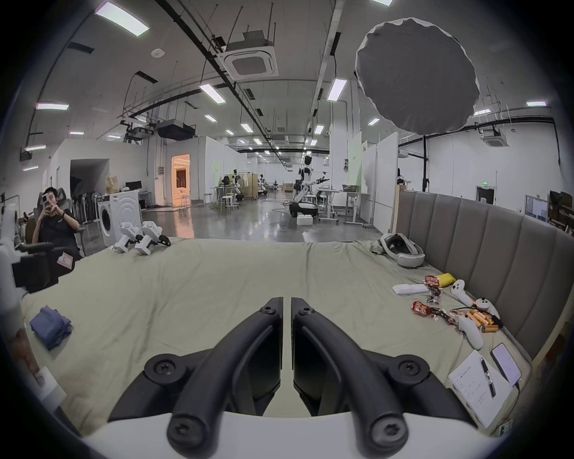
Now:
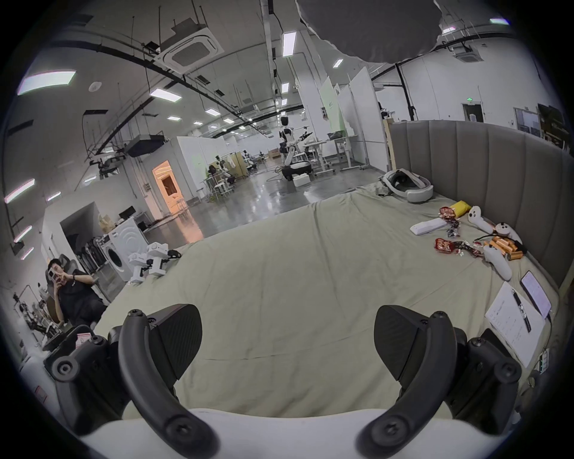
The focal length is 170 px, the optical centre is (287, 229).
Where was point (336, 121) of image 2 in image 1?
[354, 175]
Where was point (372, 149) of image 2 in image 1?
[379, 211]
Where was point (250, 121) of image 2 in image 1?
[277, 149]
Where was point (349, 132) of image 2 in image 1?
[363, 189]
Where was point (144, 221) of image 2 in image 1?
[145, 200]
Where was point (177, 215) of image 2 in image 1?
[177, 208]
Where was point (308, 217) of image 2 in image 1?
[300, 252]
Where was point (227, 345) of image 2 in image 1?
[187, 338]
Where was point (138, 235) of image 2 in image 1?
[136, 210]
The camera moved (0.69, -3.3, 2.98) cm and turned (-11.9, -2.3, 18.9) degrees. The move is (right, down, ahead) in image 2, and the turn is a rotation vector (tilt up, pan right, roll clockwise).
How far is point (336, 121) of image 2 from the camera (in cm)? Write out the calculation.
In image 1: (354, 175)
Lens distortion: too large to triangulate
Depth ≈ 324.9 cm
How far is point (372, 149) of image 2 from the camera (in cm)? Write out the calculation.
In image 1: (379, 211)
Lens distortion: too large to triangulate
Depth ≈ 267.7 cm
